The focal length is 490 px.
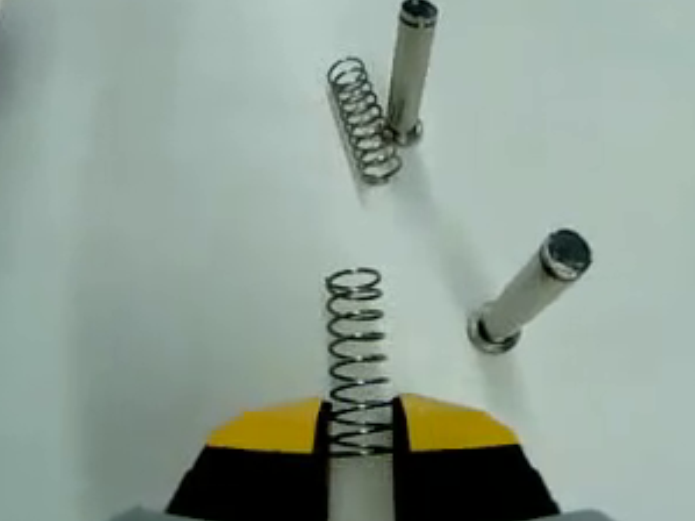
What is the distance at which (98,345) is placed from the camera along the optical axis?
0.145 metres

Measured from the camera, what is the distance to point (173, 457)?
0.133 m

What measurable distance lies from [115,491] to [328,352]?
8.2cm

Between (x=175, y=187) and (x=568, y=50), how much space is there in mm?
191

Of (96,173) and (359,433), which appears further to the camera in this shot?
(96,173)

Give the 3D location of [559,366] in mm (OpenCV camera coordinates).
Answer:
(67, 36, 146)

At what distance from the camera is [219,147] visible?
0.177 m

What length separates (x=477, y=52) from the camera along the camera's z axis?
0.665ft

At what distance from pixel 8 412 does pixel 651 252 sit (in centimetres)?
23.9

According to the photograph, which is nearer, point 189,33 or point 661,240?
point 661,240

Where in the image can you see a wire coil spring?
[356, 352]

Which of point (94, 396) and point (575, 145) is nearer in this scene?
point (94, 396)

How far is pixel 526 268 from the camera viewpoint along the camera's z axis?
4.36 inches

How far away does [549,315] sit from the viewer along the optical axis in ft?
0.504

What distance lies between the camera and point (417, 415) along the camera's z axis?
0.356 ft

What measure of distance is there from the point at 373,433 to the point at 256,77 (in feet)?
0.478

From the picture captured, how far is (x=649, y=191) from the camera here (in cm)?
17.3

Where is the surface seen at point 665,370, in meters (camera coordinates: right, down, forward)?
(0.110, 0.044, 0.144)
